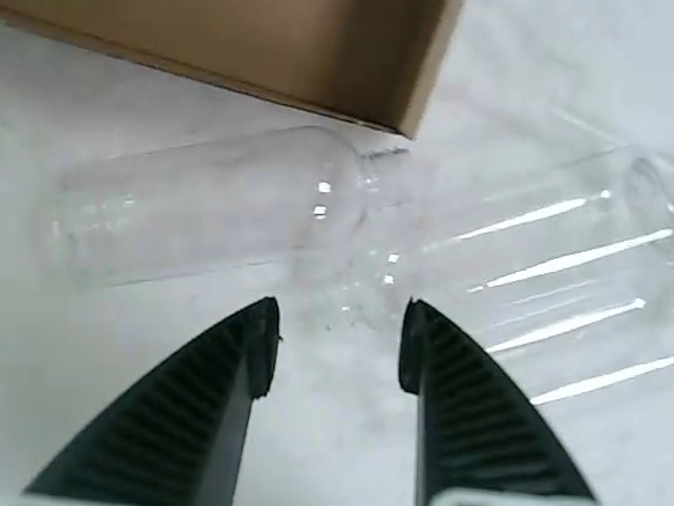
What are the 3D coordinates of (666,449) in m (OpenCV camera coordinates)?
(0.127, 0.076, 0.239)

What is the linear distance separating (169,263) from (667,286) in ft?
0.601

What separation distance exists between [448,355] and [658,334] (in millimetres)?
145

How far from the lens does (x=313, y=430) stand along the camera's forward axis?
243mm

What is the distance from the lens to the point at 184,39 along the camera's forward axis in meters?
0.210

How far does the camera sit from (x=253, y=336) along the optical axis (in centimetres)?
13.0

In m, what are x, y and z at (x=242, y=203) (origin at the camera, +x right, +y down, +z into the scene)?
(-0.035, -0.018, 0.223)

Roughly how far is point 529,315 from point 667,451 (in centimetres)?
7.8

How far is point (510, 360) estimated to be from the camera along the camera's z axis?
233 mm

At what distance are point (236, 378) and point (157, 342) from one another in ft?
0.432

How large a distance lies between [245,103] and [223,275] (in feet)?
0.209

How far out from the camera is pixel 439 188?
0.722 ft

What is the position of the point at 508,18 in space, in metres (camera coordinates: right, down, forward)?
(0.058, -0.079, 0.209)

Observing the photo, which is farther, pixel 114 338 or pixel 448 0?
pixel 114 338

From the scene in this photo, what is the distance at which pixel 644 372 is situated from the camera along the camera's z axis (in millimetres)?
232

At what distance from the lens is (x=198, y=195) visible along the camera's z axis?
0.223m

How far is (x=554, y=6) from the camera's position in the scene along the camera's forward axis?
0.683 feet

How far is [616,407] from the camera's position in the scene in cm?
23.6

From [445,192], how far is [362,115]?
0.041 m

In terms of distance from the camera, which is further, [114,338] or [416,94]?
[114,338]
